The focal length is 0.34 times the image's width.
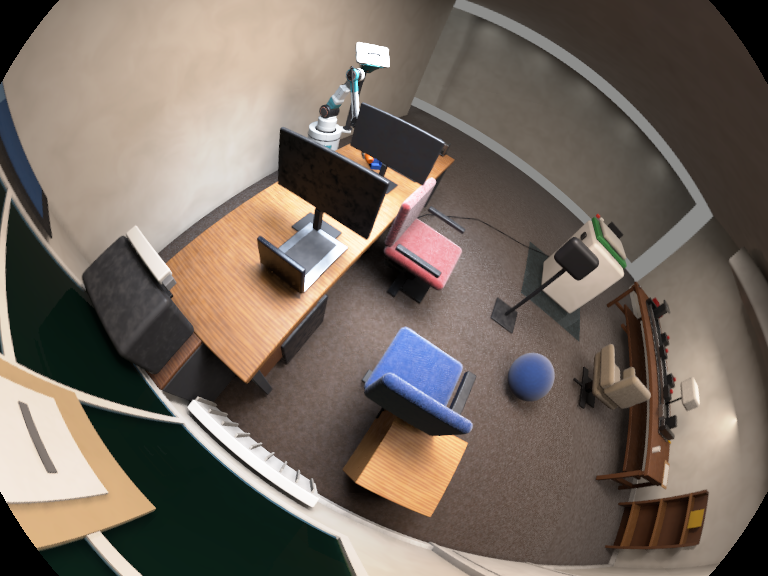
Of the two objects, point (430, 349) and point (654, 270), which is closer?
point (430, 349)

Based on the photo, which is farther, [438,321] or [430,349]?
[438,321]

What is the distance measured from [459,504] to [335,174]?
2.421m

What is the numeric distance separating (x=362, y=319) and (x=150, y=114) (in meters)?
2.352

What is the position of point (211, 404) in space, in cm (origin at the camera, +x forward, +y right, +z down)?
(129.5, -109.3, 73.8)

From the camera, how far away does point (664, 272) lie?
11.169 feet

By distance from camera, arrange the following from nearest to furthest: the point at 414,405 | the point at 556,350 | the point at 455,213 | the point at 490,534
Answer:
1. the point at 414,405
2. the point at 490,534
3. the point at 556,350
4. the point at 455,213

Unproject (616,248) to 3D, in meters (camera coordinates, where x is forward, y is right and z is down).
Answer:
(2.176, 2.706, -0.460)

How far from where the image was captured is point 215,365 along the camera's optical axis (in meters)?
1.245

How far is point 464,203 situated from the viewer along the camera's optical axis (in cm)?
353.3

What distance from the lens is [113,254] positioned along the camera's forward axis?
0.717 meters

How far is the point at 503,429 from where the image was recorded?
195.6cm

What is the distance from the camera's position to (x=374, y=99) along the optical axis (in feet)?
11.415

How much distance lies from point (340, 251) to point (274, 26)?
210.4cm

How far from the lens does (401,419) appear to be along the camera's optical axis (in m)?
1.336

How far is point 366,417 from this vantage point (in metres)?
1.743

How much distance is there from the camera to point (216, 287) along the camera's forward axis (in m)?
1.144

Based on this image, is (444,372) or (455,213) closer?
(444,372)

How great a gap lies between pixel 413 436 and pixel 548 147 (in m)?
7.207

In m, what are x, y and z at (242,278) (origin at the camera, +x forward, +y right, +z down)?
(1.215, -0.729, -0.049)

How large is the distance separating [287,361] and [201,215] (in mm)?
1769

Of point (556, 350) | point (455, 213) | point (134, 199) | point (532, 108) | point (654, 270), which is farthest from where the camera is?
point (532, 108)

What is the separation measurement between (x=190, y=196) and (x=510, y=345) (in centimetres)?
347.9
